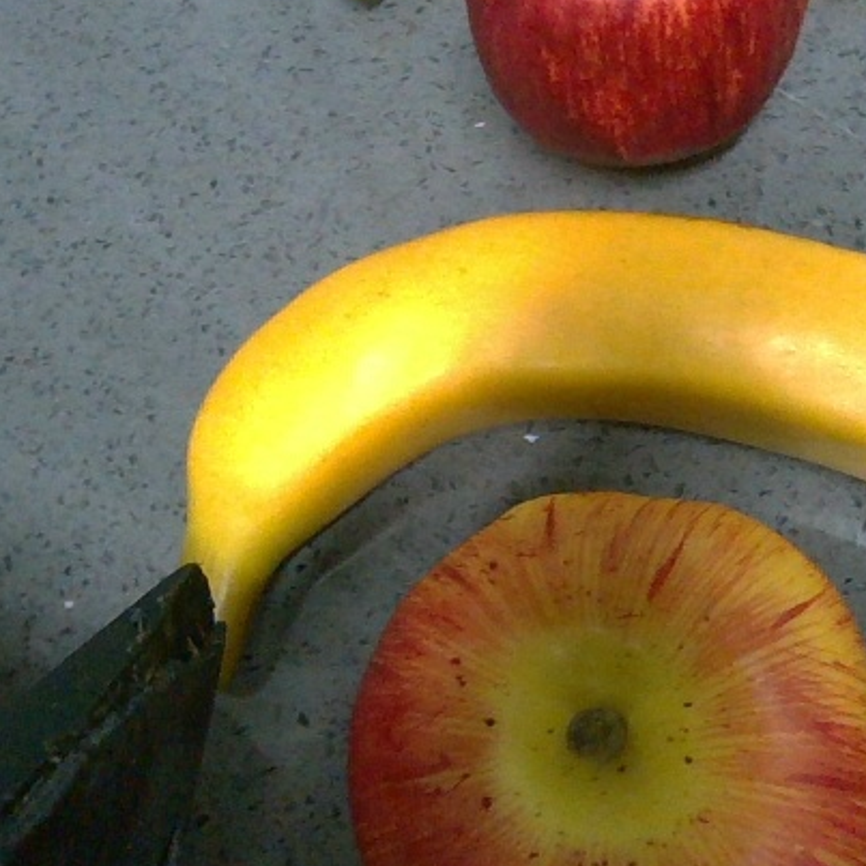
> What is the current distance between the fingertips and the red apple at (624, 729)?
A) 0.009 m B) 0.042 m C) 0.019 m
C) 0.019 m
